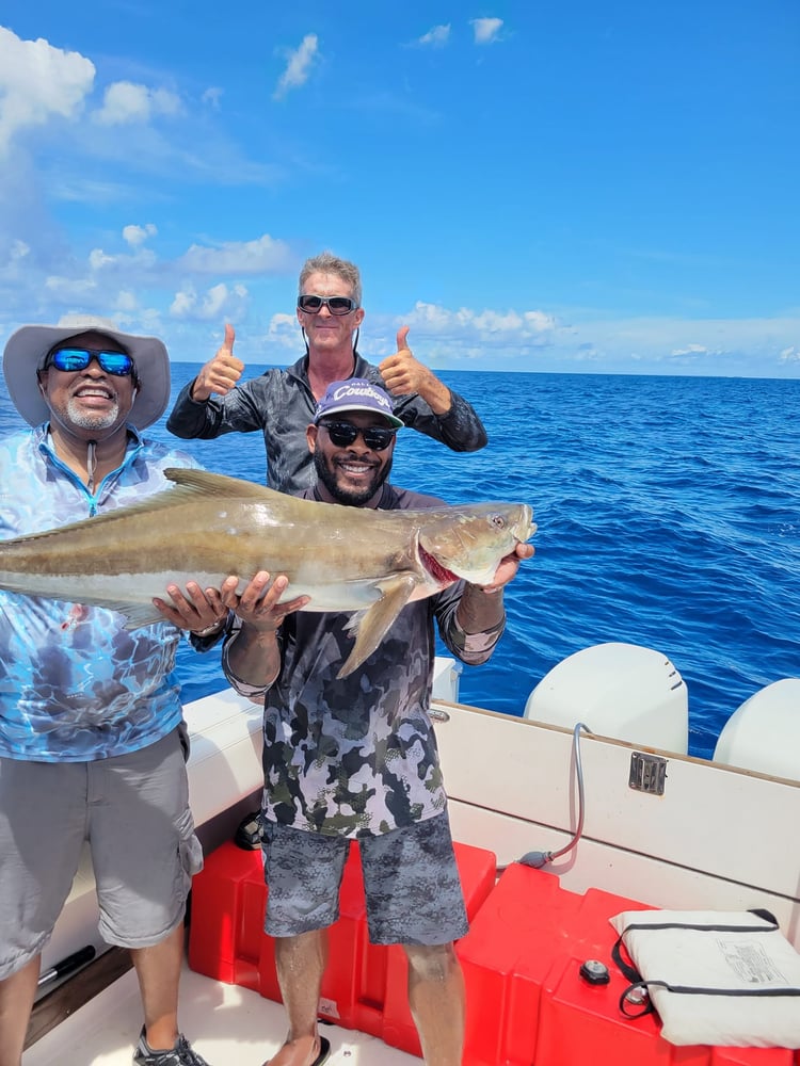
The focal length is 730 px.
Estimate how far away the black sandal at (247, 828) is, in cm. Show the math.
Opposite edges: (251, 813), (251, 851)
Real size ~ 21.6 cm
Size in the image = 851 - 813 = 38 px
Distance from the camera = focal length * real size / size in the image = 730 * 21.6 / 38 = 414.9 cm
